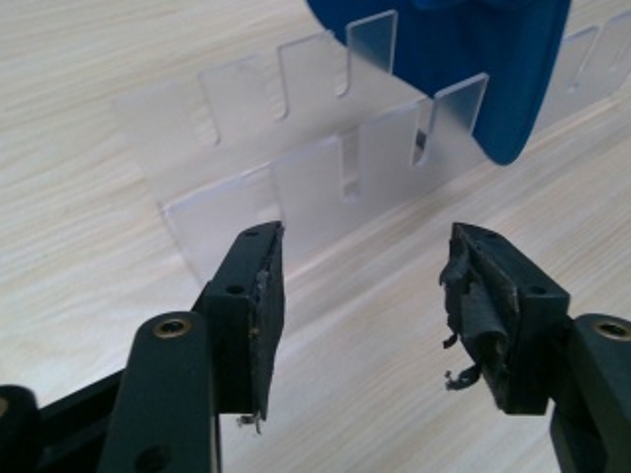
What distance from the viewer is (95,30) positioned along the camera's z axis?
0.332 meters

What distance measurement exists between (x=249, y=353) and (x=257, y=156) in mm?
175

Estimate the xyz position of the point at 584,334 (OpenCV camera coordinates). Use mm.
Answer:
(43, 16, 66)

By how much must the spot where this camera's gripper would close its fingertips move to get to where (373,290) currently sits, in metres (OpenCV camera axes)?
(0.013, 0.017, 0.084)

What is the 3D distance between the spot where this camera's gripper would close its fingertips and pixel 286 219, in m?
0.071

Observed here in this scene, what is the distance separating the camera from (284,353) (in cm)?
18.0

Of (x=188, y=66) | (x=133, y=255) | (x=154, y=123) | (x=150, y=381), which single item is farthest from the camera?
(x=188, y=66)

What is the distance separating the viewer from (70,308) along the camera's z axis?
0.194 metres

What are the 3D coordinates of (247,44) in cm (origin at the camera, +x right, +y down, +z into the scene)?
(-5.0, -14.3, 31.9)

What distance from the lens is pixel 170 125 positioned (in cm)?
19.5

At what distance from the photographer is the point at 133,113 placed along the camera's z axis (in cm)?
18.2

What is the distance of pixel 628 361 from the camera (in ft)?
0.196

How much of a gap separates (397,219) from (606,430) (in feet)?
0.557

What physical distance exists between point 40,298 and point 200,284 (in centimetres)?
7.1

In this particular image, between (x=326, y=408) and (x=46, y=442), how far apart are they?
4.74 inches

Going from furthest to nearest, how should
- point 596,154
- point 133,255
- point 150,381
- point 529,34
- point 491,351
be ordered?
point 596,154 > point 133,255 > point 529,34 > point 491,351 > point 150,381

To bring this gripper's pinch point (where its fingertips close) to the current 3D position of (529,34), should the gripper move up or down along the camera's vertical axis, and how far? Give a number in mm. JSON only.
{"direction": "up", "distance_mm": 84}

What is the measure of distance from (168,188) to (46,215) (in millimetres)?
67

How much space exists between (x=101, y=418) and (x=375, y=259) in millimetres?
156

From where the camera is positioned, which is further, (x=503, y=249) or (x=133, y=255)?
(x=133, y=255)

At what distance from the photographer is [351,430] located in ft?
0.529

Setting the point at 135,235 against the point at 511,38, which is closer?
the point at 511,38

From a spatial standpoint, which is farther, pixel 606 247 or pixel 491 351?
pixel 606 247

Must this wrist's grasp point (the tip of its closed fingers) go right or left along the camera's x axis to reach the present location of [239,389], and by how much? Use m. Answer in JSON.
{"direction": "left", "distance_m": 0.027}

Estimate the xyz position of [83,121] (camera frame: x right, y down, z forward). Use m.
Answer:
(-0.143, -0.072, 0.269)

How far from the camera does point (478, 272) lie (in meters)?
0.092

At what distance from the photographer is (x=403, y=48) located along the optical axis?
0.232 meters
